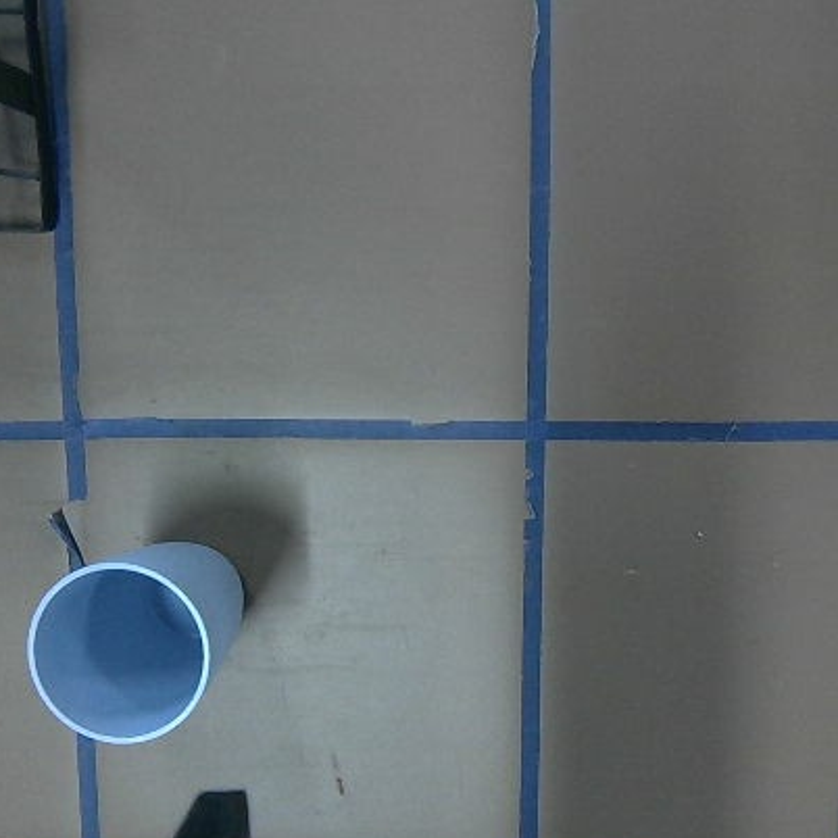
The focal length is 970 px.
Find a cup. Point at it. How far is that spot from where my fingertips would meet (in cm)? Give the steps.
Where the fingertips would meet: at (537, 815), depth ~ 16.0 cm
Cup: at (130, 636), depth ~ 49.1 cm
Forward = object depth - fingertip depth = 49.1 - 16.0 = 33.1 cm
Right of the fingertips ~ -18.1 cm
Down from the fingertips ~ 2.8 cm
Distance = sqrt(forward**2 + right**2 + down**2) = sqrt(33.1**2 + (-18.1)**2 + 2.8**2) = 37.8 cm
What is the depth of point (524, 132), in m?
0.479
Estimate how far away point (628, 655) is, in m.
0.511
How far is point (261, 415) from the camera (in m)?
0.501
